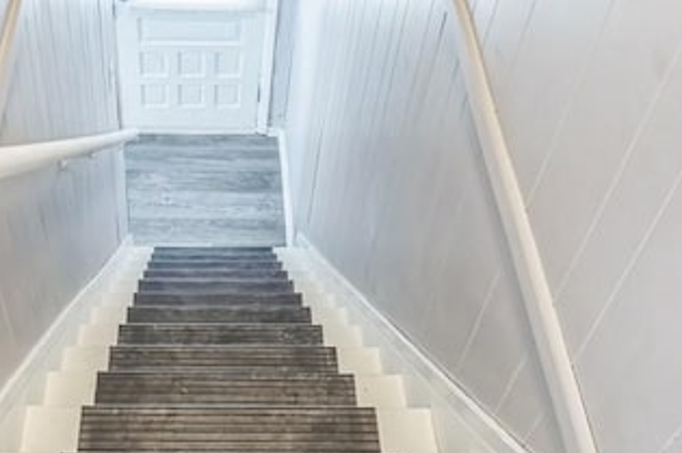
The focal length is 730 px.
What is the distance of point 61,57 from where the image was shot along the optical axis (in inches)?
95.5

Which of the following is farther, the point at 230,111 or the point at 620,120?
the point at 230,111

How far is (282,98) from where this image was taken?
5.89m

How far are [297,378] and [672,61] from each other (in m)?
1.43

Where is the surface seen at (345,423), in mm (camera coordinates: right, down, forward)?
(2, 476, 1795)

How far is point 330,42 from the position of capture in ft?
12.1

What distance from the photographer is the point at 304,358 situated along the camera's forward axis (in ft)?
7.56

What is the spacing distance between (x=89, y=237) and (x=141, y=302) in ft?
1.30

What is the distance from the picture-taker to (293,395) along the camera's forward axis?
2.06m

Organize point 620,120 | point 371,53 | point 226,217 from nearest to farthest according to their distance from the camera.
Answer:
point 620,120 → point 371,53 → point 226,217

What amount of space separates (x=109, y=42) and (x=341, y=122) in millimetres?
1353

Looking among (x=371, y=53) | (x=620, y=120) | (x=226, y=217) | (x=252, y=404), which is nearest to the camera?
(x=620, y=120)

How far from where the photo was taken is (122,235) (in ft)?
14.4

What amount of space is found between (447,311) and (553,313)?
62 cm

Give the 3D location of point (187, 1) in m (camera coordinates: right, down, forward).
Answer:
(-1.11, -1.63, 5.12)

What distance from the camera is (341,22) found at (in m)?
3.39

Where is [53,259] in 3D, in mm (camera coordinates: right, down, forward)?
(-924, 106, 2215)

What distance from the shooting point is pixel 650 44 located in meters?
0.97

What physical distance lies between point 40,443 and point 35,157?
0.70m

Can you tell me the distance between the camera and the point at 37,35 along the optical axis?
2049 millimetres

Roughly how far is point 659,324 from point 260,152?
5256mm

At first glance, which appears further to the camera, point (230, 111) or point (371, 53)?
point (230, 111)

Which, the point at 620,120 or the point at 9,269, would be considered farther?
the point at 9,269
